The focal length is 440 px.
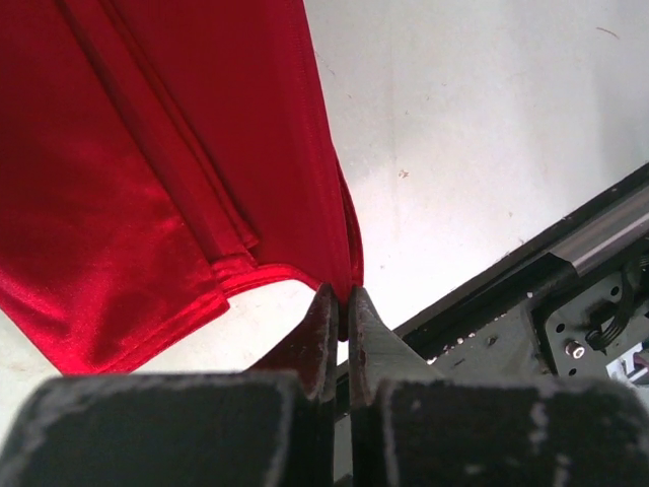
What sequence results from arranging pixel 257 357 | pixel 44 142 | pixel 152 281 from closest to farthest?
pixel 44 142 < pixel 152 281 < pixel 257 357

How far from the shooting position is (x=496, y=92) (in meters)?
0.191

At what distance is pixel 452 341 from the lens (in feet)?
0.772

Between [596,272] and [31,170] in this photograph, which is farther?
[596,272]

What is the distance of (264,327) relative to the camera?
0.201m

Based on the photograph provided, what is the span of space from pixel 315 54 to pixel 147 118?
6.6 centimetres

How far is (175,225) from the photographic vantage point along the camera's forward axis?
0.570 feet

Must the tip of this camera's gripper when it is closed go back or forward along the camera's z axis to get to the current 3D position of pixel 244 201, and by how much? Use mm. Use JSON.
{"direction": "forward", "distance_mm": 27}

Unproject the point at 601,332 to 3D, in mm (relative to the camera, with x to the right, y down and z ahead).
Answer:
(167, 53, 251)

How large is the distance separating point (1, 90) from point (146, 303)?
87 millimetres

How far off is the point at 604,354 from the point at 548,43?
19.0 centimetres

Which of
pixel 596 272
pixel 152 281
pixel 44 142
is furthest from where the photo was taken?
pixel 596 272

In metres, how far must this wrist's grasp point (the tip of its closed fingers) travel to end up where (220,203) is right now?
0.064

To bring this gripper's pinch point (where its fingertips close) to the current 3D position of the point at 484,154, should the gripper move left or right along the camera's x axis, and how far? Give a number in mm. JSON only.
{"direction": "right", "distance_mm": 67}

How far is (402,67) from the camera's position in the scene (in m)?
0.176

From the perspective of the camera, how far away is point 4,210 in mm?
155

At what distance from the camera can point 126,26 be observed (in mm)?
150

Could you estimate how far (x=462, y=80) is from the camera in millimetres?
185

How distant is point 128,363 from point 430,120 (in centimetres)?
16.3

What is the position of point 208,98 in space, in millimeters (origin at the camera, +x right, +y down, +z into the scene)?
(-42, -52, 161)

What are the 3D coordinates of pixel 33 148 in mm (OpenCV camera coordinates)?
(-99, -32, 154)

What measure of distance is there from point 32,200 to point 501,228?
0.664 feet

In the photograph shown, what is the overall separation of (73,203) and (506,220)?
0.192m

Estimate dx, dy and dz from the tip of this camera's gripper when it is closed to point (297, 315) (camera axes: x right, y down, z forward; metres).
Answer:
(-0.020, 0.015, 0.055)

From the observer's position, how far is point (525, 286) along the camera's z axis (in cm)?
23.9

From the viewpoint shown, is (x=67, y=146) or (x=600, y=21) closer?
(x=67, y=146)
